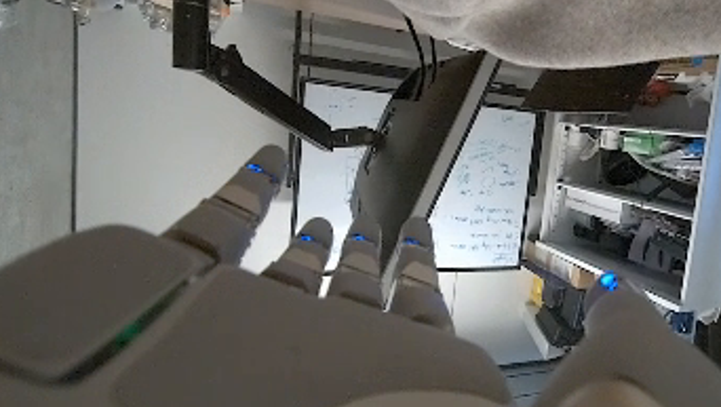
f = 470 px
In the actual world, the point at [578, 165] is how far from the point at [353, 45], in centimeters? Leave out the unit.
121.1
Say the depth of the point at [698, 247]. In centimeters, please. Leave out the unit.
143.1
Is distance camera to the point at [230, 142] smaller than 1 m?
No.
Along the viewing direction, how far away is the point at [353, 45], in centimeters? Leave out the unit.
198.8
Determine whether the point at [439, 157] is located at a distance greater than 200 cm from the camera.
No.
